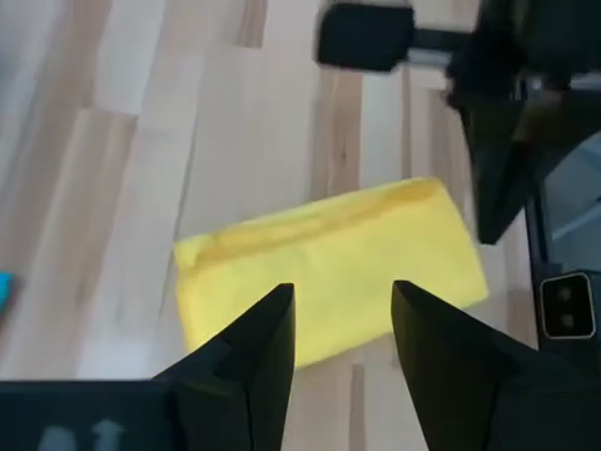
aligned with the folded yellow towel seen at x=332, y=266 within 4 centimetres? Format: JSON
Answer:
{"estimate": false}
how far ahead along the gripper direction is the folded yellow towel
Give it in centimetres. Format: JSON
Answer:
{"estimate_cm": 15.5}
